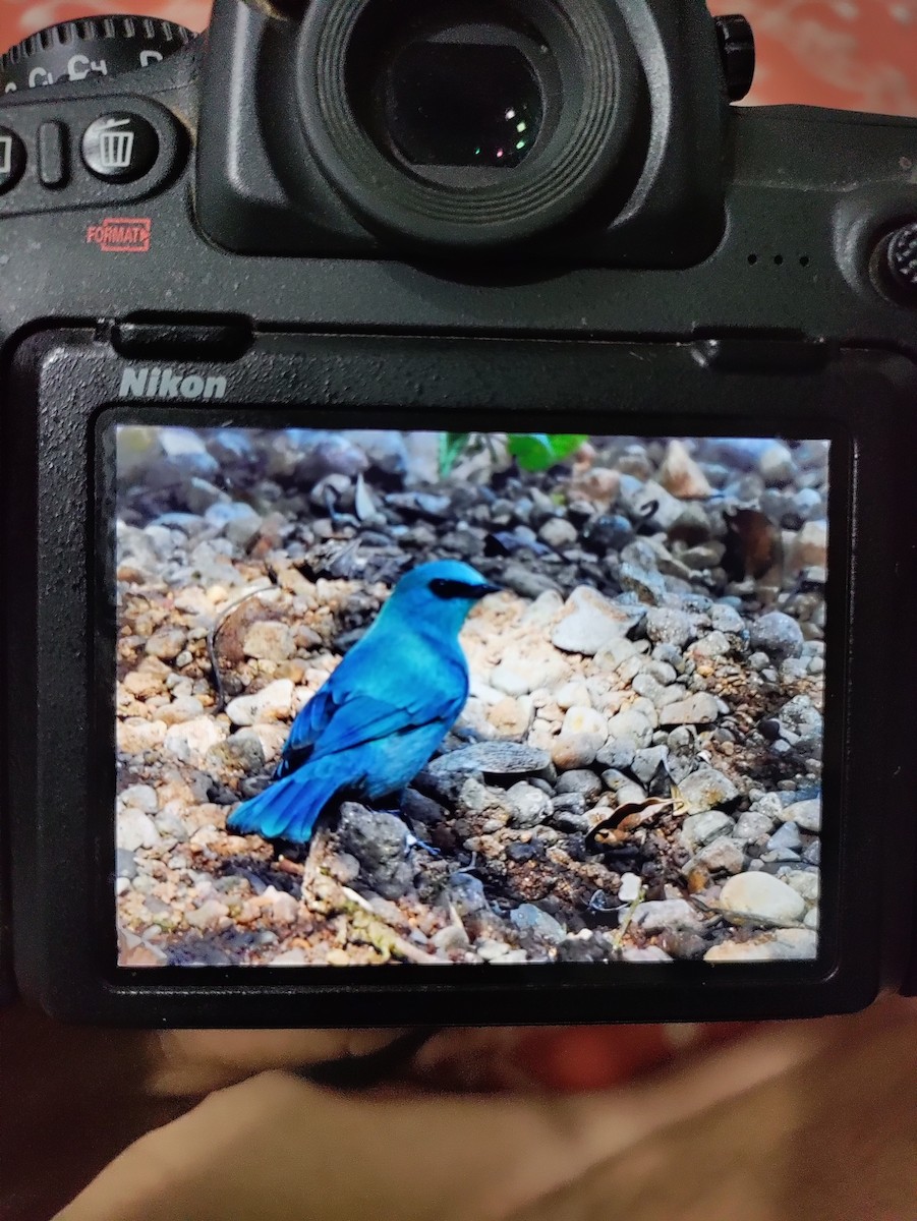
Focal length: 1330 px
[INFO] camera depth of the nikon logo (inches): 4
